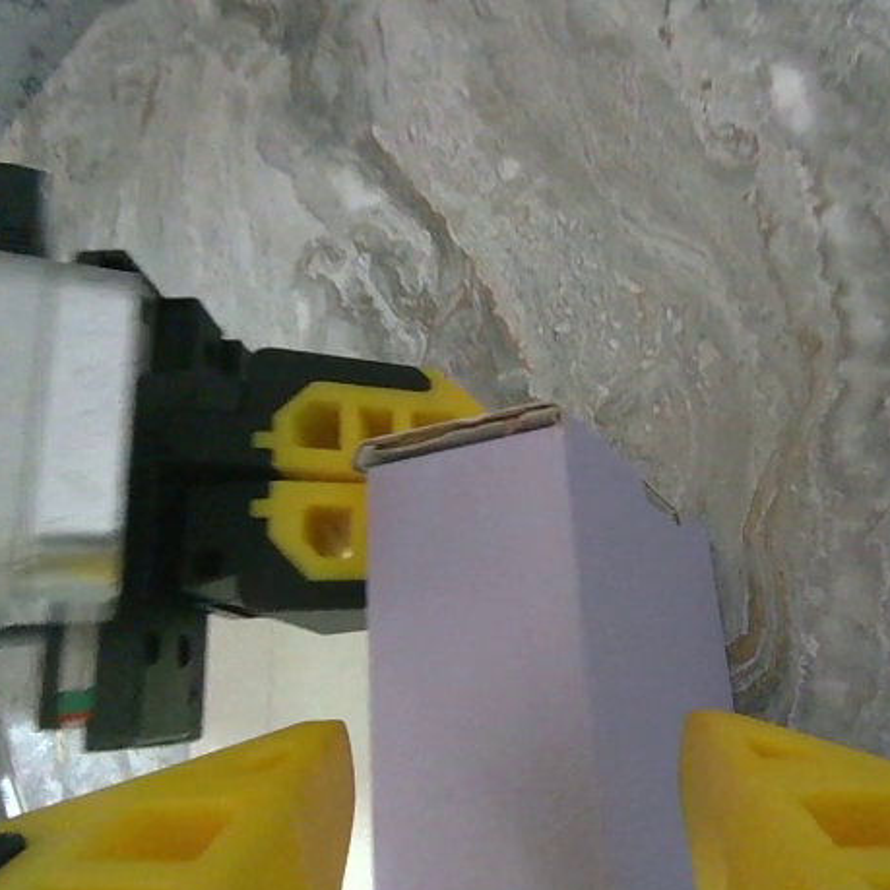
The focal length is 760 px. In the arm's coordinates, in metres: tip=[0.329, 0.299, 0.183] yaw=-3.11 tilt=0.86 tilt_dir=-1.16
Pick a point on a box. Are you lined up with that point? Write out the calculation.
Box: at (547, 648)
Spot straight below the gripper: (575, 748)
Offset right in the picture ≈ -0.004 m
Offset up in the picture ≈ 0.015 m
Picture right, in the arm's axes = (cos(yaw), sin(yaw)) = (cos(-3.11), sin(-3.11)) = (-1.000, -0.032)
Picture up, in the arm's axes = (-sin(yaw), cos(yaw)) = (0.032, -1.000)
Move = offset right × picture right + offset up × picture up = -0.004 × (-1.000, -0.032) + 0.015 × (0.032, -1.000) = (0.004, -0.015) m
New position = tip + move = (0.329, 0.299) + (0.004, -0.015) = (0.333, 0.284) m
Distance to move = √(0.004² + (-0.015)²) = 0.016 m
Lined up (within 0.02 m)? 0.016 < 0.02, so yes
